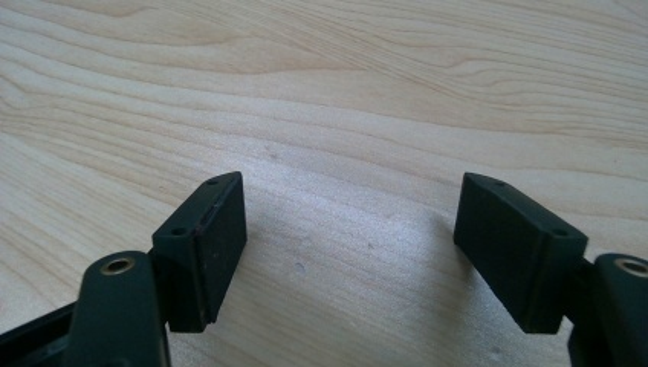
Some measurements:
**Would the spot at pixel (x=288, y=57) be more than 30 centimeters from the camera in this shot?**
no

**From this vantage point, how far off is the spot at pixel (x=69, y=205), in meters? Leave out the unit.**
0.110

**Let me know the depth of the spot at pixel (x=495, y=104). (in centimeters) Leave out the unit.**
12.9

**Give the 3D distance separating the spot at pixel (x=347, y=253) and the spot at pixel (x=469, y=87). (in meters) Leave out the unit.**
0.086

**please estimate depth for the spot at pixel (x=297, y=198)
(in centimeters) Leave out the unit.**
11.1

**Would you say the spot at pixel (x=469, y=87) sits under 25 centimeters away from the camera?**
yes

